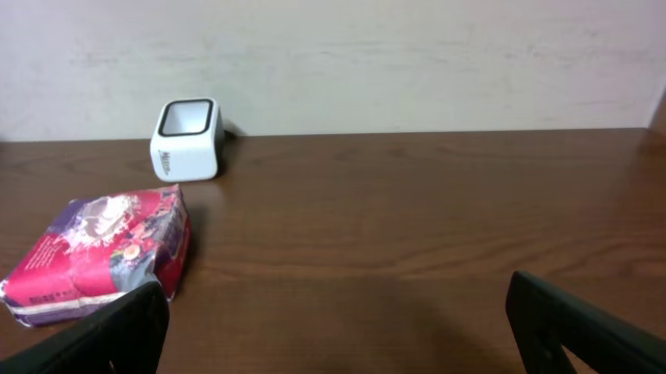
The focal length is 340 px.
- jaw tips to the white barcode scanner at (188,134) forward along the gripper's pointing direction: 38 cm
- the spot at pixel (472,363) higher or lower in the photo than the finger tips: Lower
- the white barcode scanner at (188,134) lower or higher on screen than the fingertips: Higher
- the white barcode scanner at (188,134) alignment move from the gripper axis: Left 20 cm and down 6 cm
